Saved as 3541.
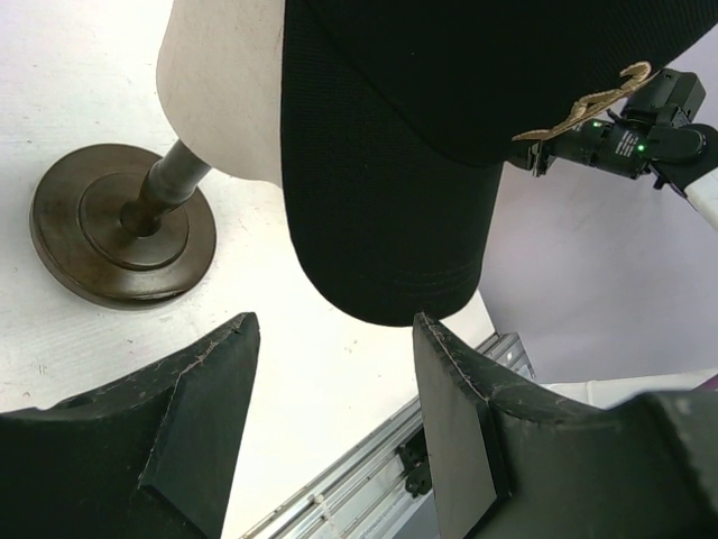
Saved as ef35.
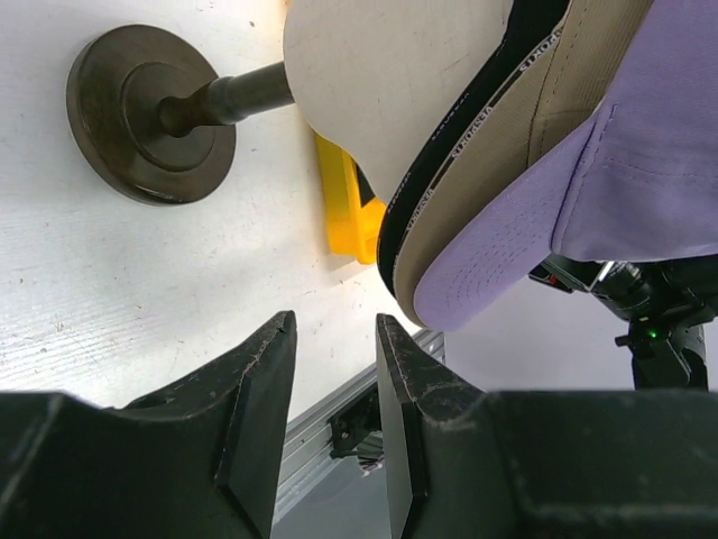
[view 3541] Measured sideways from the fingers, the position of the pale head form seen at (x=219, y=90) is 5.2 cm to the left.
